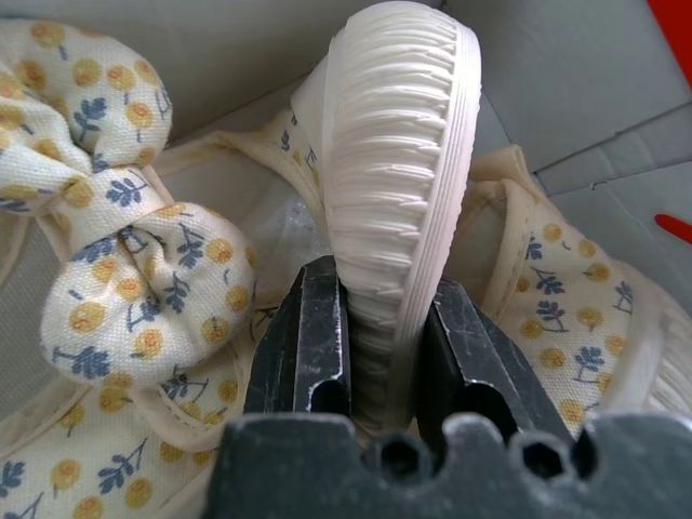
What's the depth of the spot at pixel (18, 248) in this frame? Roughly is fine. About 106mm
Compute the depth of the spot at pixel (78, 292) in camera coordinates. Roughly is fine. About 77mm
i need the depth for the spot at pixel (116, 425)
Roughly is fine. About 99mm
